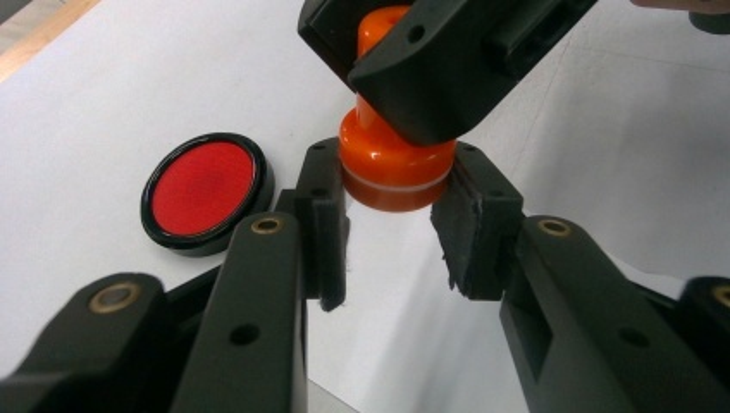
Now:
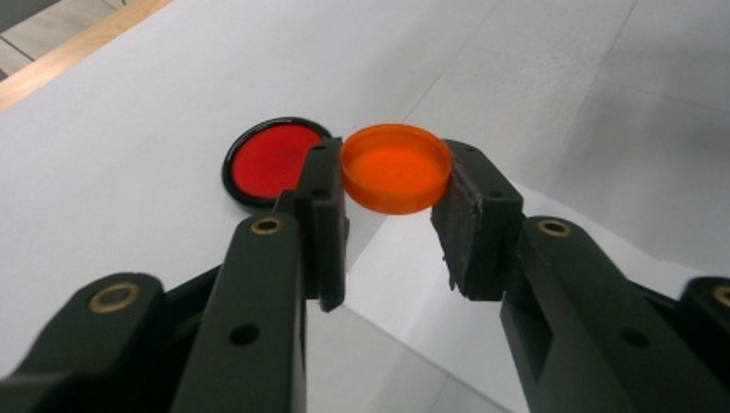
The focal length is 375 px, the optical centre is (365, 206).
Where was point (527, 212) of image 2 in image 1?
hidden
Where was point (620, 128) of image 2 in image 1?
[596, 107]
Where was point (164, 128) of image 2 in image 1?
[84, 156]
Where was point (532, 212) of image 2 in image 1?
hidden
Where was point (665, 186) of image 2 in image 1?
[651, 177]
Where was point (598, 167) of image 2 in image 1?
[571, 160]
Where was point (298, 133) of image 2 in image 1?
[224, 152]
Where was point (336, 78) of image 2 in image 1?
[271, 77]
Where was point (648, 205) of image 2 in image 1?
[631, 203]
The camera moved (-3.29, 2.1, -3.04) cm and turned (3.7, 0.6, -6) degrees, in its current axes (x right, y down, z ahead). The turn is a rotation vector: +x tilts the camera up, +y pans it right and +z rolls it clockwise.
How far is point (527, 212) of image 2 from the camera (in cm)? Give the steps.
Match in image 1: hidden, so can't triangulate
Estimated depth ~ 19.0 cm
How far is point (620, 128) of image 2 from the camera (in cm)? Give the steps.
Match in image 1: (596, 107)
Lens distortion: small
With the camera's turn undone = (596, 107) rotated by (-3.7, -0.6, 6) degrees = (595, 157)
Parallax in y = 157 - 128 = 29 px
Pixels from centre = 157 - 206 = -49 px
Depth = (focal length * move down - pixels from centre * move ahead) / parallax = (375 * 2.1 - (-49) * (-3.04)) / 29 = (787.5 - 148.96) / 29 = 638.54 / 29 = 22.0 cm
